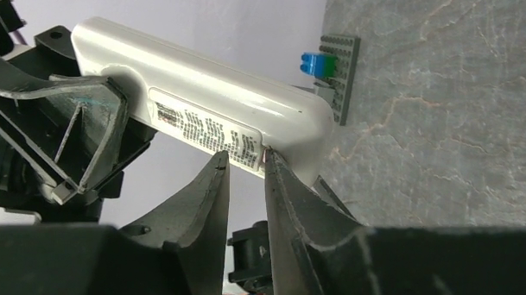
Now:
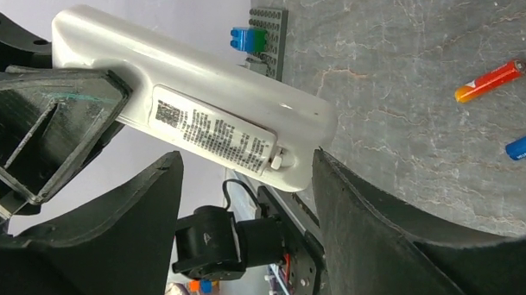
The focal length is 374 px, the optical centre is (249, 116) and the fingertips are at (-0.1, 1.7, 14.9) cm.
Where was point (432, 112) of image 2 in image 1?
[511, 143]
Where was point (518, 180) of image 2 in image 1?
out of view
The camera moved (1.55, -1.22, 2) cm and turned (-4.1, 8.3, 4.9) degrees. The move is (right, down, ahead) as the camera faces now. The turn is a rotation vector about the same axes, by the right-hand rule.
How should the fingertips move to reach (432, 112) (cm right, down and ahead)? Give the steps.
Match in image 1: (511, 143)
Lens distortion: small
Corrected for the turn = (511, 143) rotated by (4.1, -8.3, -4.9) degrees = (437, 97)
Shift in y = 97 - 112 = -15 px
Pixels from centre = 97 - 116 = -19 px
Depth = (focal length * move down - pixels from centre * move ahead) / shift = (374 * (-1.22) - (-19) * 2) / (-15) = (-456.28 - (-38)) / (-15) = -418.28 / (-15) = 27.9 cm
Right of the camera = (x - centre x) * depth / focal length = (432 - 249) * 27.9 / 374 = 13.7 cm
Down from the camera = (y - centre y) * depth / focal length = (112 - 116) * 27.9 / 374 = -0.3 cm
Offset = (right, down, depth) - fingertips = (13.7, -0.3, 27.9) - (-0.1, 1.7, 14.9) = (13.8, -2.0, 13.0) cm
Between the fingers? no
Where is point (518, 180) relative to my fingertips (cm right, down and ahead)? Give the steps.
Match in image 1: out of view, so can't triangulate
Depth ~ 21.6 cm
Right of the camera ~ 15.7 cm
Down from the camera ~ 3.8 cm
Offset = (right, down, depth) - fingertips = (15.7, 3.8, 21.6) - (-0.1, 1.7, 14.9) = (15.8, 2.1, 6.7) cm
Between the fingers? no
